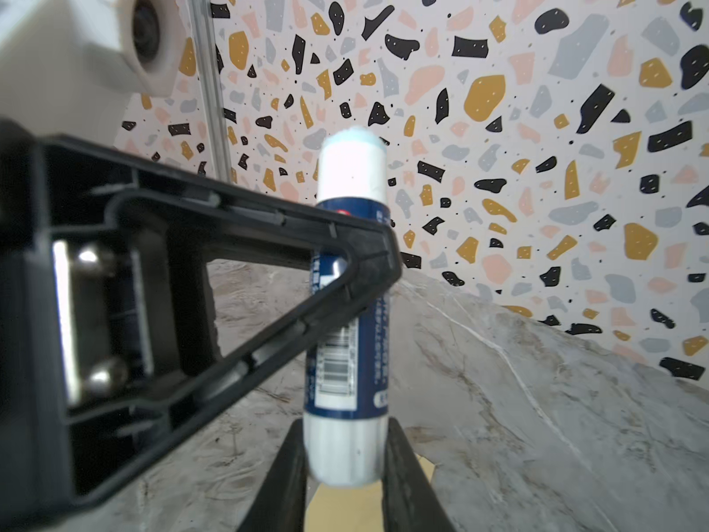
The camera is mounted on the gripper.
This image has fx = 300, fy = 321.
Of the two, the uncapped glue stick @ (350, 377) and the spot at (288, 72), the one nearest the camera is the uncapped glue stick @ (350, 377).
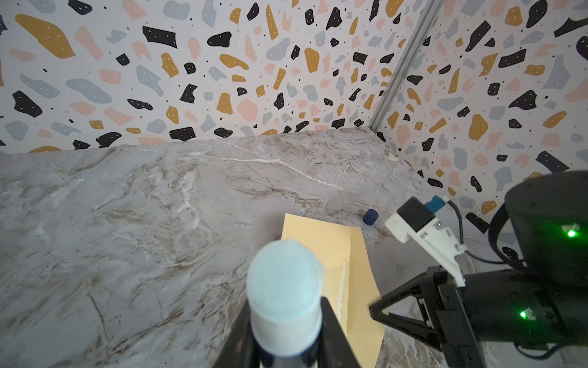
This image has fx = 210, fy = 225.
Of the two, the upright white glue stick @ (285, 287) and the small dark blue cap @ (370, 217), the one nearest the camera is the upright white glue stick.
